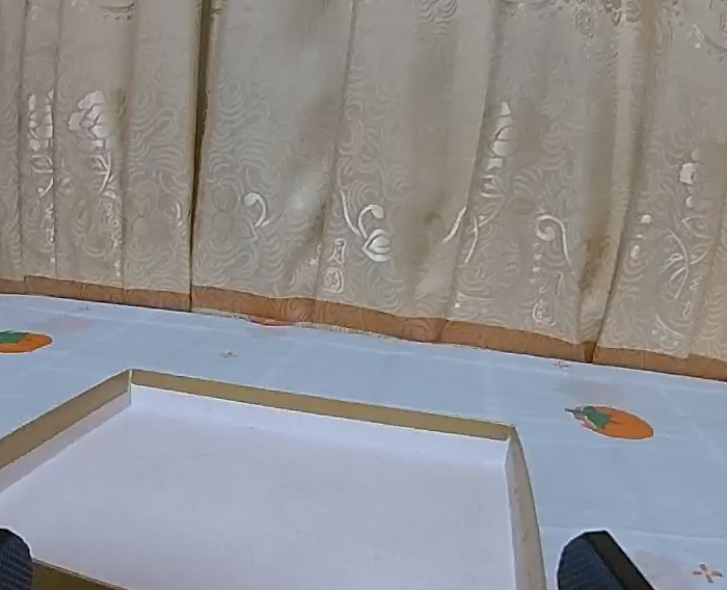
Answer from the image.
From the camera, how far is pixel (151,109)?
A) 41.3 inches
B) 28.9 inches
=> B) 28.9 inches
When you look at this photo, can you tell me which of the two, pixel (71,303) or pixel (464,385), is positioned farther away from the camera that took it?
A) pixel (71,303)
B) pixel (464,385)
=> A) pixel (71,303)
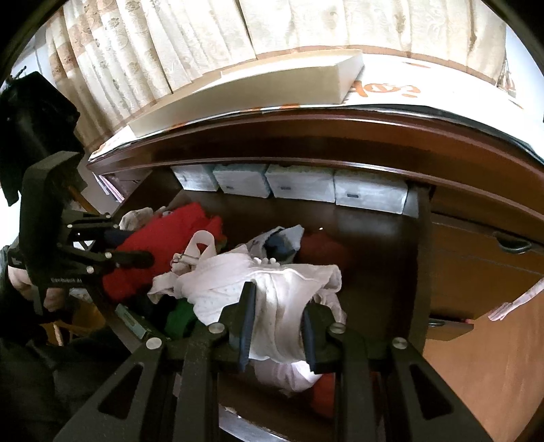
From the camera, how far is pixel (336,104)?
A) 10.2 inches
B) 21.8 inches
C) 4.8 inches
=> C) 4.8 inches
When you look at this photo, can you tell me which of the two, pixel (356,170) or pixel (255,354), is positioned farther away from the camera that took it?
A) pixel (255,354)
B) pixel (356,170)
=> B) pixel (356,170)
